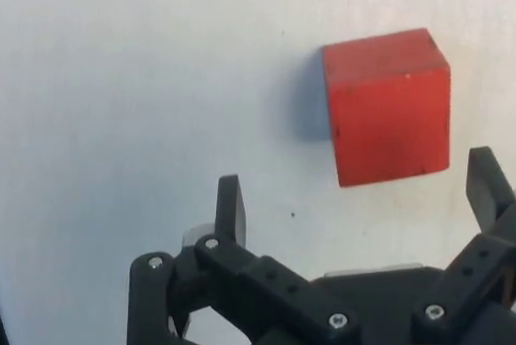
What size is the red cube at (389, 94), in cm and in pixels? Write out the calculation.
Physical size ≈ 6.6 cm
Edges: (381, 36), (402, 179)
Apparent size = √((402 - 381)² + (179 - 36)²) = 145 px
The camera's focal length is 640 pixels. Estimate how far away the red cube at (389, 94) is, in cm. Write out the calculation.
Distance = focal length × physical size / apparent size = 640 × 6.6 / 145 = 29.1 cm
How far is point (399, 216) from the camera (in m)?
0.363
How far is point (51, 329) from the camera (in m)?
0.415
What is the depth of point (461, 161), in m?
0.342
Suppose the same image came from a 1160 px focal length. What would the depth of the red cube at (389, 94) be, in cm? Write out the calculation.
Distance = focal length × physical size / apparent size = 1160 × 6.6 / 145 = 52.8 cm
